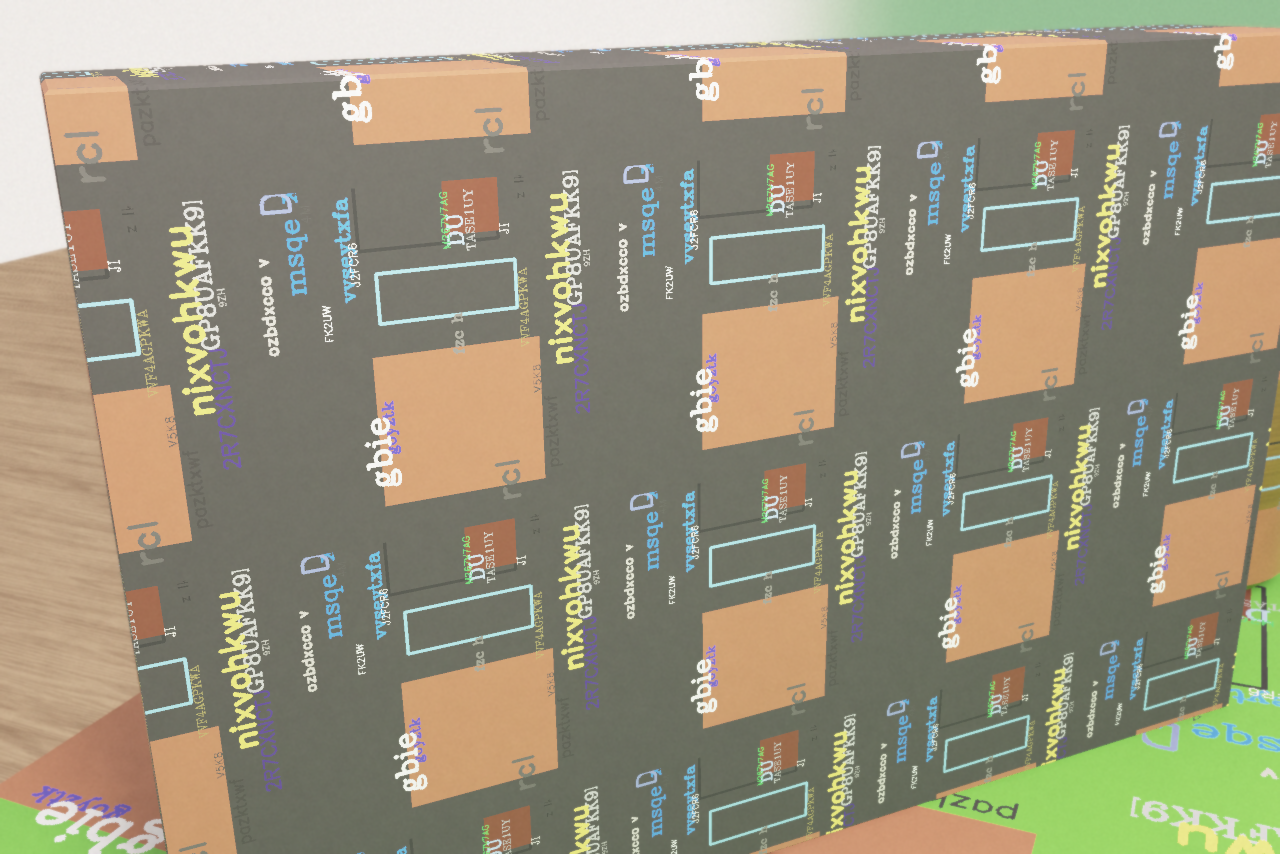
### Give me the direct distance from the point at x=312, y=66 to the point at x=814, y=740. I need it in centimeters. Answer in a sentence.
Going straight from the point at x=312, y=66 to the point at x=814, y=740 covers 20.1 cm.

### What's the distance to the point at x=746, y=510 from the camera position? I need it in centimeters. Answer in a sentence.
The point at x=746, y=510 is at a depth of 30.1 cm.

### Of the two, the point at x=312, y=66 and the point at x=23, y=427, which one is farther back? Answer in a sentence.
Of the point at x=312, y=66 and the point at x=23, y=427, the more remote from the camera is the point at x=23, y=427.

